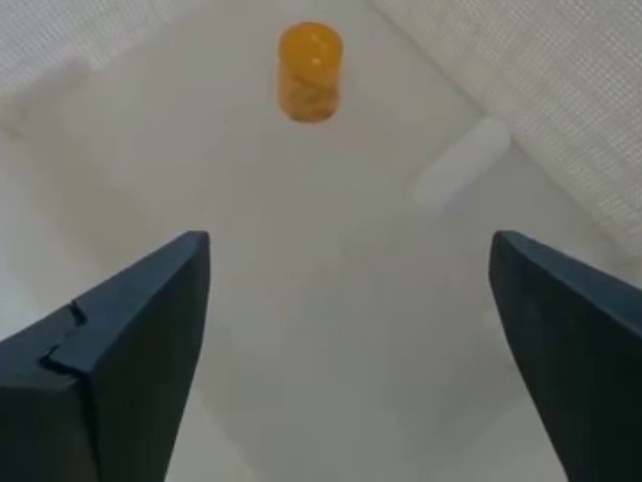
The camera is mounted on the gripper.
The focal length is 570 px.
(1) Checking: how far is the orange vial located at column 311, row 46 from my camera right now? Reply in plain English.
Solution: In camera coordinates, the orange vial located at column 311, row 46 has a depth of 0.318 meters.
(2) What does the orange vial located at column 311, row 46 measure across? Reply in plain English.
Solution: The physical width of the orange vial located at column 311, row 46 comes out to 0.034 meters.
